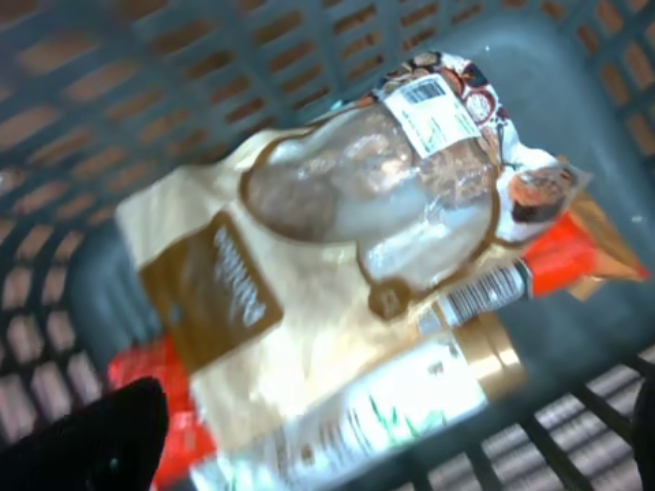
The point at [430, 112] closer than 0.43 m to the fingertips?
Yep.
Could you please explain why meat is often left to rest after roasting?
Resting lets the juices settle back through the meat, so it stays moist when sliced.
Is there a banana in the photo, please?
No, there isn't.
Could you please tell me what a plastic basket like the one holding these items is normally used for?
It is normally used for carrying or storing items, such as shopping.
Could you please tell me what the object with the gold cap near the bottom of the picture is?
It is a container with a pale, printed label, lying on its side.
